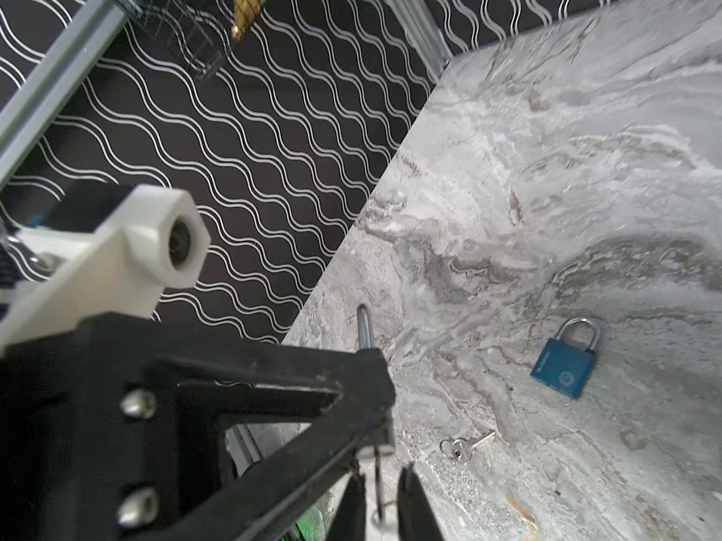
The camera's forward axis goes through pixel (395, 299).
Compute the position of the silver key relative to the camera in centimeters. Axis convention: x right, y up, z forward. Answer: (6.5, -12.7, 30.5)
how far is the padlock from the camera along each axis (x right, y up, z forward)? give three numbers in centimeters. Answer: (14.2, -5.1, 26.8)
